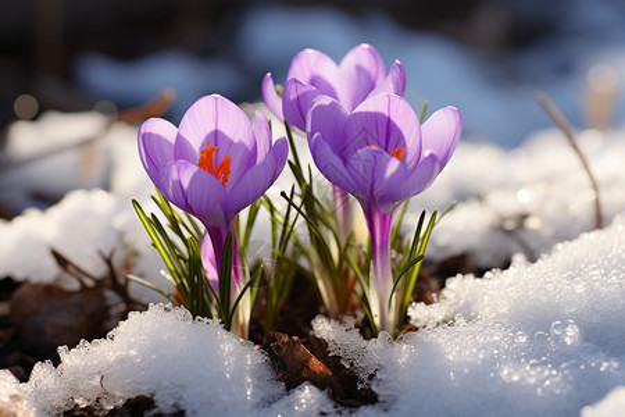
### What's the depth of the crocus petal at 217,132 in this frame? Report lengths in cm. Number only.
34.5

### How far away from the viewer does the flower stem at 381,268 sit? Report lengths in cm. Number only.
36.0

### If I'm looking through this camera, how far away is the thin branch at 574,146? Report lengths in cm. Number only.
41.4

### Tell me how far into the scene the purple crocus flower at 379,168 sits, measured from the camera. Report lengths in cm. Number only.
32.6

### How much is the distance from the thin branch at 574,146 to the crocus petal at 217,132? Report lengths in cm. Number only.
14.5

### What's the distance from my viewpoint to the spot at pixel 234,121? Report lengths in cm. Number only.
34.3

